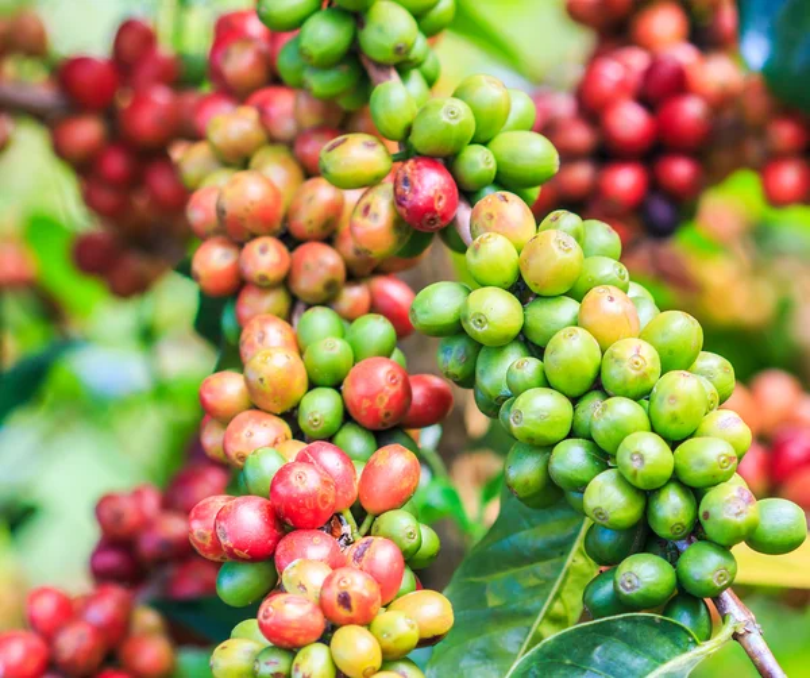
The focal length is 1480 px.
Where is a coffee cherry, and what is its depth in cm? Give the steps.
Location: (290, 620)
Edge pixels: (258, 615), (326, 627)
Span in pixels = √((326 - 258)² + (627 - 615)²) = 69 px
True span ≈ 1.3 cm
Distance from the camera = focal length × true span / span in pixels = 1480 × 1.3 / 69 = 27.9 cm
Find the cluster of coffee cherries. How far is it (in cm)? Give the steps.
Location: (606, 412)
Edge pixels: (473, 214), (728, 582)
Span in pixels = √((728 - 473)² + (582 - 214)²) = 448 px
True span ≈ 9.1 cm
Distance from the camera = focal length × true span / span in pixels = 1480 × 9.1 / 448 = 30.1 cm
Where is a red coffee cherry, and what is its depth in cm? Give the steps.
Location: (377, 393)
Edge pixels: (371, 358), (381, 430)
Span in pixels = √((381 - 371)² + (430 - 358)²) = 73 px
True span ≈ 1.6 cm
Distance from the camera = focal length × true span / span in pixels = 1480 × 1.6 / 73 = 32.4 cm
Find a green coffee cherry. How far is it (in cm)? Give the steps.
Location: (524, 158)
Edge pixels: (489, 149), (559, 168)
Span in pixels = √((559 - 489)² + (168 - 149)²) = 73 px
True span ≈ 1.7 cm
Distance from the camera = focal length × true span / span in pixels = 1480 × 1.7 / 73 = 34.5 cm
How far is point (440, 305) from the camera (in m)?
0.319
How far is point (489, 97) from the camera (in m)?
0.342
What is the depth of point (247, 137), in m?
0.383
